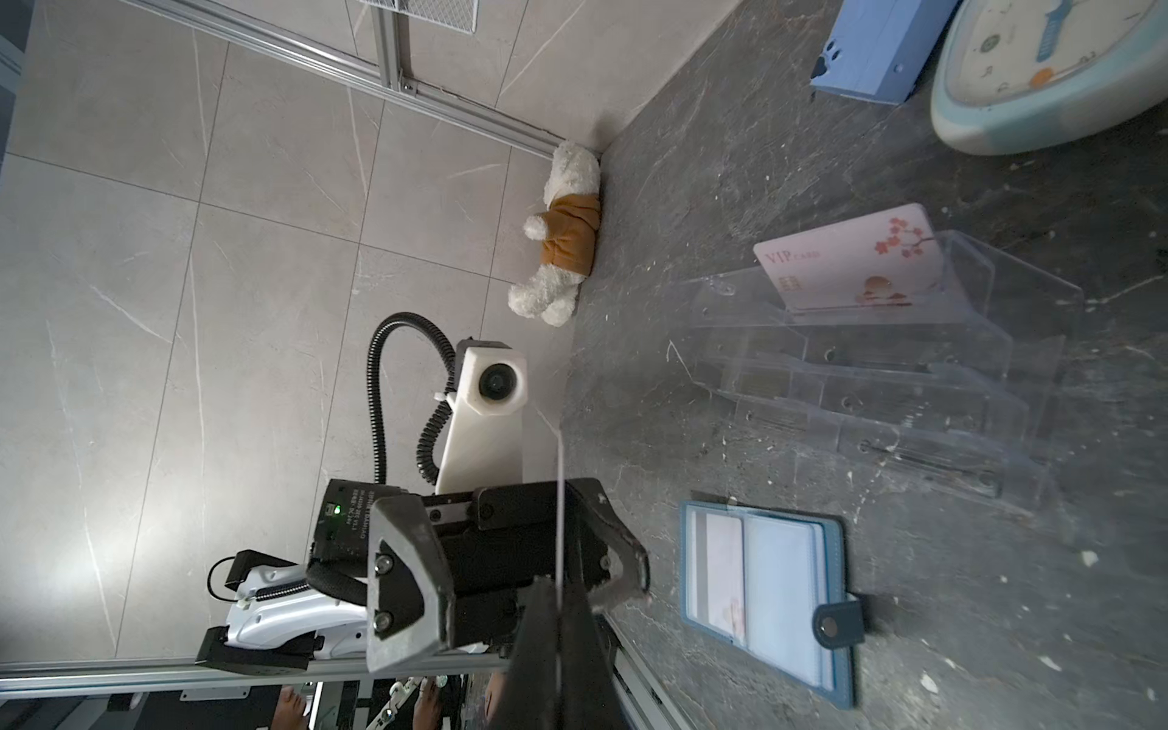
<question>Let's figure out how wide the pale pink credit card at pixel [870, 260] is.
(A) 4.4cm (B) 2.0cm</question>
<answer>A</answer>
<question>Quick question, how long is the pale pink credit card at pixel [870, 260]?
(A) 4.0cm (B) 15.8cm (C) 7.9cm</question>
<answer>C</answer>
<question>camera to the pale pink credit card at pixel [870, 260] distance pls
(A) 5.6cm (B) 34.1cm (C) 18.7cm (D) 10.3cm</question>
<answer>C</answer>
